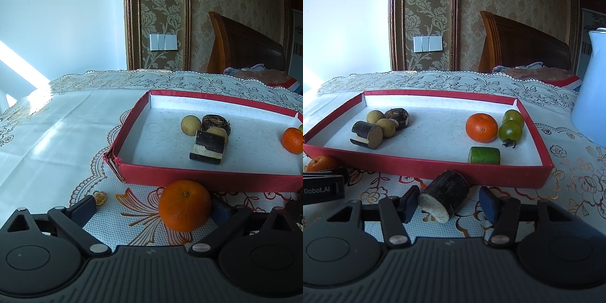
At what distance from the camera does the red-rimmed tray at (222, 179) appear in centimetres?
14.6cm

I want to know how far the surface at (44, 178) is from the camera. In centimetres, please.
17.8cm

Find the distance between the surface at (246, 182) and the camera. In centimetres, please.
14.6cm

